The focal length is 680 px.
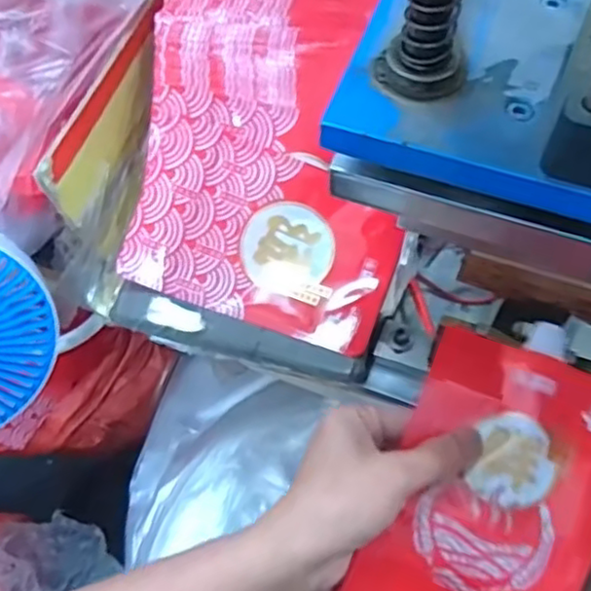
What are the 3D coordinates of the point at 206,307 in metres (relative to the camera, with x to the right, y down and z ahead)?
(-0.060, 0.008, 0.450)

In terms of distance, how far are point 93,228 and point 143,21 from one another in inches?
6.16

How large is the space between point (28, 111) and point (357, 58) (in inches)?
10.28

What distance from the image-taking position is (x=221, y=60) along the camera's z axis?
46.9cm

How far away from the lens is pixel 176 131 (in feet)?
1.50

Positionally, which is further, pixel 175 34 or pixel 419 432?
pixel 175 34

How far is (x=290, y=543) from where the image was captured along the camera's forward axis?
31.5cm

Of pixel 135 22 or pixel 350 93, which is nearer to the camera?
pixel 350 93

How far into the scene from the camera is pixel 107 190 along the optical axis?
1.588 feet

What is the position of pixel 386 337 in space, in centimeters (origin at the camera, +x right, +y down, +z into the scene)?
(6.1, 2.8, 45.8)

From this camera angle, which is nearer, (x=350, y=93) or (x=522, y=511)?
(x=350, y=93)

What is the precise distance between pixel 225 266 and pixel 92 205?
10.4 centimetres

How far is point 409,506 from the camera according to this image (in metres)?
0.37

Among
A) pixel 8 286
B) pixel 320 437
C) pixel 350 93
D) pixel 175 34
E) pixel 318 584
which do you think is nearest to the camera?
pixel 350 93

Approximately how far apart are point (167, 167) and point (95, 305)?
0.11 m

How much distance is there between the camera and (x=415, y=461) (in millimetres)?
340

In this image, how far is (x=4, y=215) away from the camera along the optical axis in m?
0.44

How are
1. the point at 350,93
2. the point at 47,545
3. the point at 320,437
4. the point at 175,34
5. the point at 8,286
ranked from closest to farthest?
1. the point at 350,93
2. the point at 320,437
3. the point at 8,286
4. the point at 175,34
5. the point at 47,545

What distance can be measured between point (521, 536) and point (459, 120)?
228 mm

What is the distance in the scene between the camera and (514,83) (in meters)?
0.26

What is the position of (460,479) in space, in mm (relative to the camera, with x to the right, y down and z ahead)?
(89, 100, 370)

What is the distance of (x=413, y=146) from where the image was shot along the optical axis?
25.2cm

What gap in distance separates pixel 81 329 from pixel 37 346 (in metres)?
0.07
